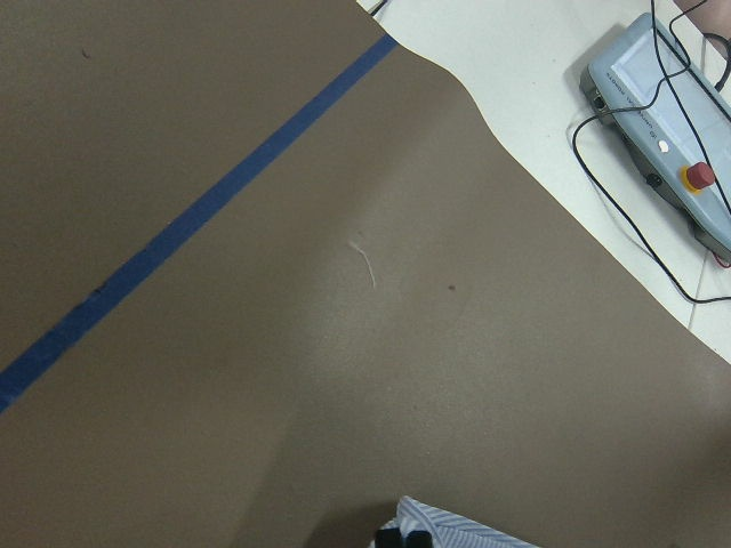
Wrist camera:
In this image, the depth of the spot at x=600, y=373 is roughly 32.4cm.
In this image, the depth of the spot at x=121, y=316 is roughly 20.9cm.
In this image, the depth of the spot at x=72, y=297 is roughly 20.3cm.
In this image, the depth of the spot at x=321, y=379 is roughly 23.9cm.
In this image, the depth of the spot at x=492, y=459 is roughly 26.7cm.
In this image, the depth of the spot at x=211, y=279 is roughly 23.1cm.
